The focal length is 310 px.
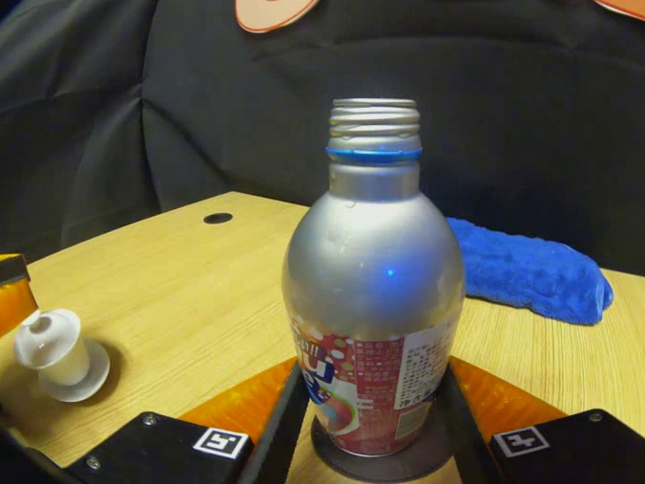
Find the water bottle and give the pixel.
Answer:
[373, 281]

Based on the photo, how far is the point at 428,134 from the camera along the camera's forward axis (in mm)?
341

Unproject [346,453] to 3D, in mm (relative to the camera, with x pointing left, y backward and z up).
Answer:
(-7, -123, -126)

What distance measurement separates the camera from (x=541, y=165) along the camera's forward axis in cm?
27.4

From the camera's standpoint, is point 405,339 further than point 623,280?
No

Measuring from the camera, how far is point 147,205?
2.329 ft

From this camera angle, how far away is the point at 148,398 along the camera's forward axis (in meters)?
0.176

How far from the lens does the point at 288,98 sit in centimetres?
43.5

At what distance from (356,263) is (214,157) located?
62.3 cm

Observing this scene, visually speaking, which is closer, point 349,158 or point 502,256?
point 349,158

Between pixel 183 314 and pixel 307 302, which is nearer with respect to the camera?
pixel 307 302

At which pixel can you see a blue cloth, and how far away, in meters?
(529, 271), 0.268 meters

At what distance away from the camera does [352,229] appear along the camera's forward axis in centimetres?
7.5

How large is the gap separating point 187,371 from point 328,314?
195mm

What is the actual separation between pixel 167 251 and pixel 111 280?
3.95 inches

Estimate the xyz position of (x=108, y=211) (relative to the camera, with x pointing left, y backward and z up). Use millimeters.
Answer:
(551, -631, 78)

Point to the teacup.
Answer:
(59, 352)

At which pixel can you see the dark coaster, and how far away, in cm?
[376, 462], 11.6 cm

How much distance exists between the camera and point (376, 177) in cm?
7.2

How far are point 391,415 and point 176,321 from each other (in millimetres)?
239

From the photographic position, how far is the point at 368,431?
0.102 m
